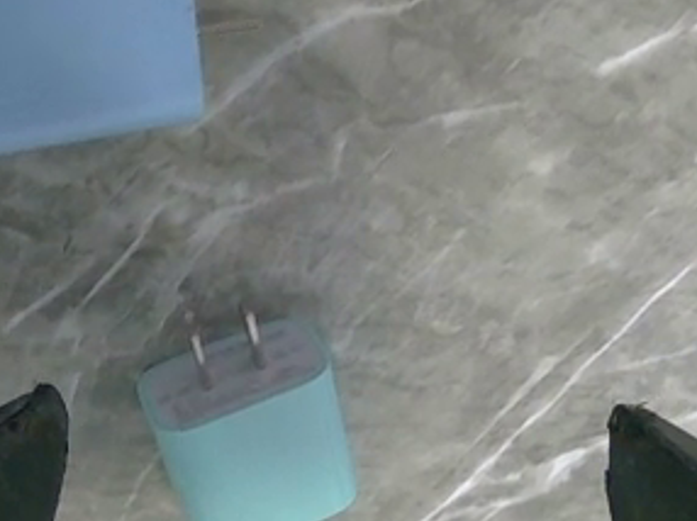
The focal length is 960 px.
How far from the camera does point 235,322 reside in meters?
0.23

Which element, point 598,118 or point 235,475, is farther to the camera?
point 598,118

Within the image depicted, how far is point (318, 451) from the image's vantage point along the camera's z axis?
0.22m

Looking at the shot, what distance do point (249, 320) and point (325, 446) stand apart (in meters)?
0.03

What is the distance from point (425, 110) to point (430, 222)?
0.096ft

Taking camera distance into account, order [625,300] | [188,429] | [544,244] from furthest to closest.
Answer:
[625,300] > [544,244] > [188,429]

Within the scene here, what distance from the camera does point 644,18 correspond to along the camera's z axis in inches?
9.16

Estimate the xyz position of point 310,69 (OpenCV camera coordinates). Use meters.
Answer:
(-0.008, -0.040, 0.203)

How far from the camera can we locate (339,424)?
221 millimetres

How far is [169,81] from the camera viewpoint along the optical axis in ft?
0.54

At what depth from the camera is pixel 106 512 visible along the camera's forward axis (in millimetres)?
235

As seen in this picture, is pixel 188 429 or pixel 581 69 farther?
pixel 581 69

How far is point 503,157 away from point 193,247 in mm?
79

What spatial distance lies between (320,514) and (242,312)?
2.04 inches

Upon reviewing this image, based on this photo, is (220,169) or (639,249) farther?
(639,249)

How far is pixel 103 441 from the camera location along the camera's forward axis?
0.23m

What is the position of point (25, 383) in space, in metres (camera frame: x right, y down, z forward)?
(-0.071, 0.027, 0.210)

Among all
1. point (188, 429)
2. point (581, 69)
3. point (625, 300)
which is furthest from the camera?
point (625, 300)

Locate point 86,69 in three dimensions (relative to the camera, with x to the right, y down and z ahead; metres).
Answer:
(-0.042, -0.031, 0.157)

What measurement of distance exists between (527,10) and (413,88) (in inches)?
1.26

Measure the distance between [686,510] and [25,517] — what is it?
3.49 inches

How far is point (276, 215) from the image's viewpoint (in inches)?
8.51

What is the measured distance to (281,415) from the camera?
0.683ft
